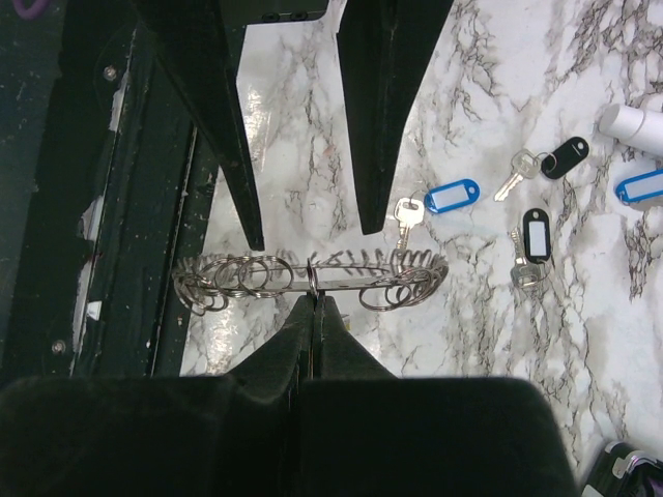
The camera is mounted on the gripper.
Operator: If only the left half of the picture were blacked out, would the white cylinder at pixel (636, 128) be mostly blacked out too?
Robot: no
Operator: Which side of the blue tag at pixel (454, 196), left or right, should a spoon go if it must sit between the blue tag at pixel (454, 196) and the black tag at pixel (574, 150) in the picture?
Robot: right
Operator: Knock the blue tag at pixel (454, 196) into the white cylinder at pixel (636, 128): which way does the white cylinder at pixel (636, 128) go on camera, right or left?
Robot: right
